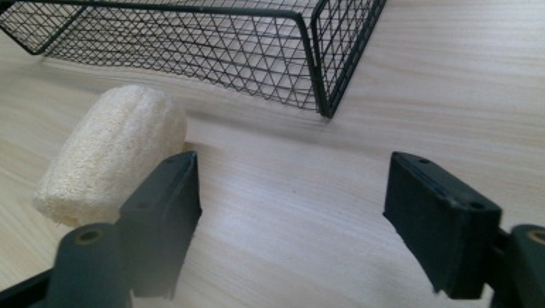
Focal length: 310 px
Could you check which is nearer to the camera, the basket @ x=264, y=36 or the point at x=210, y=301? The point at x=210, y=301.
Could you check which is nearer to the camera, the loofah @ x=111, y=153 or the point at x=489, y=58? The loofah @ x=111, y=153.
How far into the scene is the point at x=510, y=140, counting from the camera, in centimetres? Around 16.2 cm.
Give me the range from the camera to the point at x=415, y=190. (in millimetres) Around 85 mm.
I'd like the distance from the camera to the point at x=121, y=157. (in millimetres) Around 153 mm.
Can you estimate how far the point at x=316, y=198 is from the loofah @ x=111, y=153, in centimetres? Around 11.1 cm.
